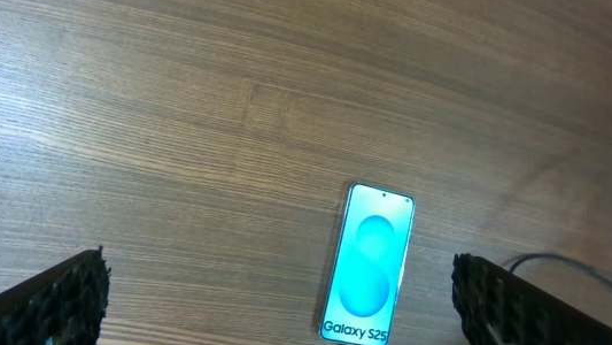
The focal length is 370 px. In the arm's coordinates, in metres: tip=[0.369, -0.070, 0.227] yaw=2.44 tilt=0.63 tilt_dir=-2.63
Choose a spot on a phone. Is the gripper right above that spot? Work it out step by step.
Phone: at (380, 209)
Where the gripper would land: (217, 214)
Gap right in the image ≈ 0.155 m
Gap up in the image ≈ 0.004 m
Image right, in the arm's axes = (cos(yaw), sin(yaw)) = (cos(2.44), sin(2.44)) = (-0.764, 0.645)
Image up, in the arm's axes = (-sin(yaw), cos(yaw)) = (-0.645, -0.764)
Move = gap right × image right + gap up × image up = 0.155 × (-0.764, 0.645) + 0.004 × (-0.645, -0.764) = (-0.121, 0.097) m
Goal = tip + move = (0.369, -0.070) + (-0.121, 0.097) = (0.248, 0.027) m
Length of the move = √((-0.121)² + 0.097²) = 0.155 m
Lined up (within 0.02 m)? 0.155 ≥ 0.02, so no
